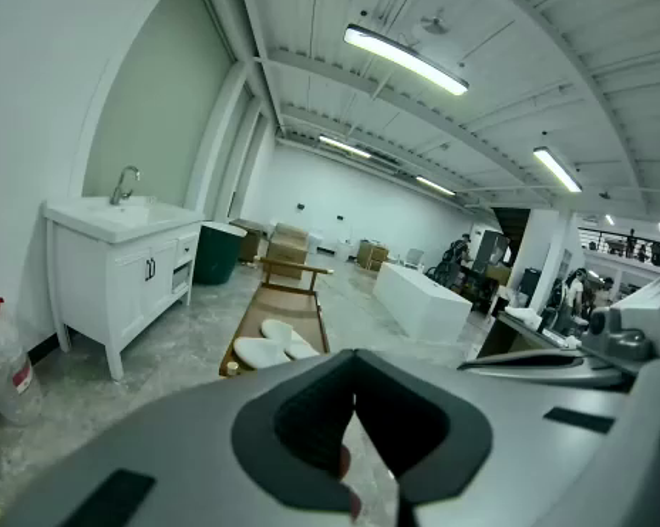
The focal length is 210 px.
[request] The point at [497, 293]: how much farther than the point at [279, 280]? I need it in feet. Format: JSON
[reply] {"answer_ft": 1.9}
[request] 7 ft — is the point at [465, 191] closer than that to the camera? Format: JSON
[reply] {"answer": false}
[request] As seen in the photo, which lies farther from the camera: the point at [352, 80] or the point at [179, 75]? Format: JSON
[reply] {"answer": "point at [352, 80]"}
